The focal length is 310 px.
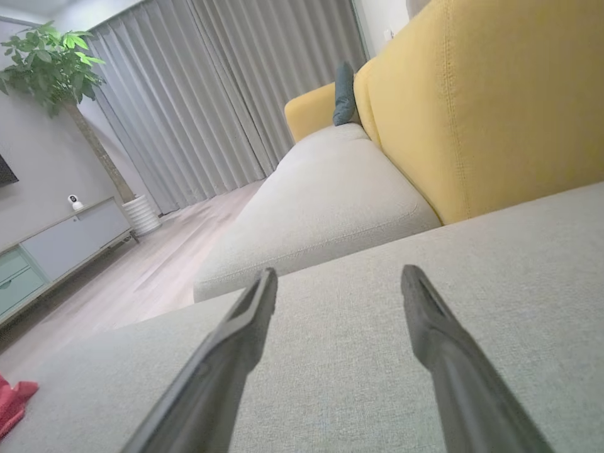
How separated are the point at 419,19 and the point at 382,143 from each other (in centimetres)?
92.1

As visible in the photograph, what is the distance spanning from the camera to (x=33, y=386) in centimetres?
44.1

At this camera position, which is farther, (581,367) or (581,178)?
(581,178)

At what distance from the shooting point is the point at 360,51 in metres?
3.361

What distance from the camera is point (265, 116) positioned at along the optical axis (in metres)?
3.699

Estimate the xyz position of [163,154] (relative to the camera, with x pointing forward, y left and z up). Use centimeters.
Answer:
(395.1, 163.1, 84.8)

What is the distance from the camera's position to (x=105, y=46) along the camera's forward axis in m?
3.584

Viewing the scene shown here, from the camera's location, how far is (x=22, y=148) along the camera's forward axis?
273.9cm

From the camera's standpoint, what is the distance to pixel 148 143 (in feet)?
12.878

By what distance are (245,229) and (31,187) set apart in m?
2.817

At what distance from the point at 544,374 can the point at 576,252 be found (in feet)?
0.482

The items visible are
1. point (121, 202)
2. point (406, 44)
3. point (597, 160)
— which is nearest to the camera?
point (597, 160)

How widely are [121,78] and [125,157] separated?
0.854 m

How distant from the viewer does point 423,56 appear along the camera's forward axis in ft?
1.628

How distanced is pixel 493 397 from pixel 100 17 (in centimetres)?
452.6

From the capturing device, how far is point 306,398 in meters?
0.229

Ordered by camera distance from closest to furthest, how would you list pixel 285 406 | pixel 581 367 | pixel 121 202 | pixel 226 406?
pixel 226 406, pixel 581 367, pixel 285 406, pixel 121 202

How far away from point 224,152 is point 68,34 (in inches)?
65.76

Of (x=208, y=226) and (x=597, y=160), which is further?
(x=208, y=226)

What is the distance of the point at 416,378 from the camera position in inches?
8.10

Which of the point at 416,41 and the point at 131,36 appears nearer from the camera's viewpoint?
the point at 416,41

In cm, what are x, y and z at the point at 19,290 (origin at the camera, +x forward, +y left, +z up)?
(205.4, 177.8, -40.4)

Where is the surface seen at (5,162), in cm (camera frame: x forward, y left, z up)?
(251.8, 222.4, 48.1)
